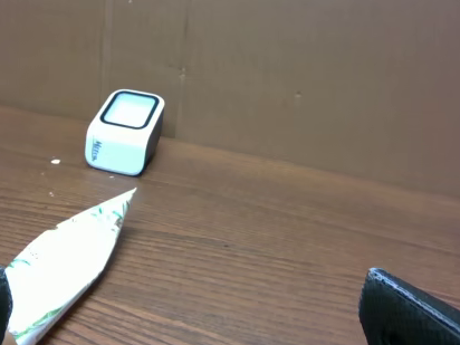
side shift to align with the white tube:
4.1 inches left
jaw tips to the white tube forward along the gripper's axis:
6.0 inches
